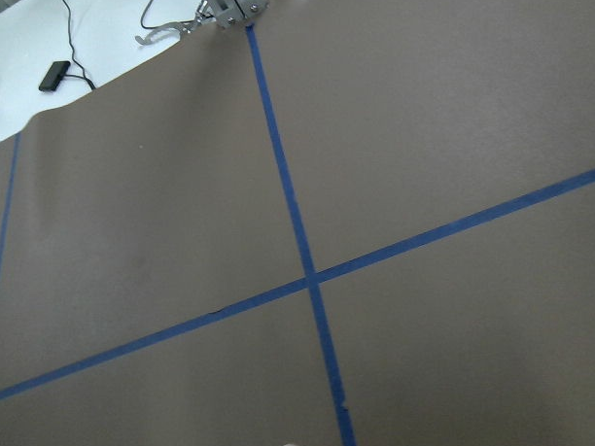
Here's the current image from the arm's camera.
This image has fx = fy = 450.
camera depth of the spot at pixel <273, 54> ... 52.4 centimeters
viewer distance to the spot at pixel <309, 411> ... 34.8 centimeters
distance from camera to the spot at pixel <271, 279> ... 40.6 centimeters
